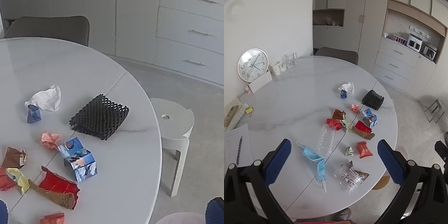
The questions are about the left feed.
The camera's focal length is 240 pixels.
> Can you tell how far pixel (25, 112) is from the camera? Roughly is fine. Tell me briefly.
From where the picture was taken, pixel (25, 112) is about 64 cm away.
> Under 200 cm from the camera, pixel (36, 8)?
no
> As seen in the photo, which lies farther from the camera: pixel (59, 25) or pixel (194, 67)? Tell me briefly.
Of pixel (59, 25) and pixel (194, 67), the one farther from the camera is pixel (194, 67).
